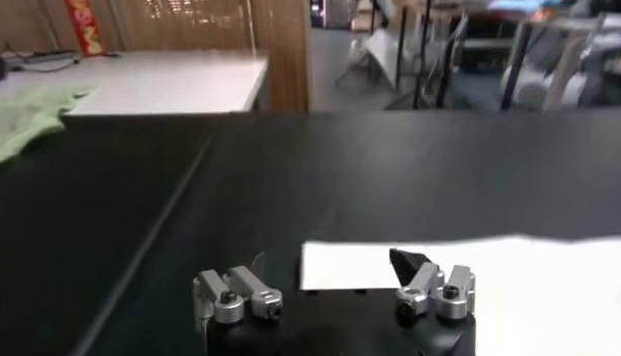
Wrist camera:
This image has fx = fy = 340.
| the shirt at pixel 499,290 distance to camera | 0.3 meters |
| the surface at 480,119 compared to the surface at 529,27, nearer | The surface at 480,119 |
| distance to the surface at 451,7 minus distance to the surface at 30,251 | 1.8 meters |
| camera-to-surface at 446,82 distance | 2.2 meters |
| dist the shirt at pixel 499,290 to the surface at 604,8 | 2.8 meters |
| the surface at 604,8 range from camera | 2.1 meters |
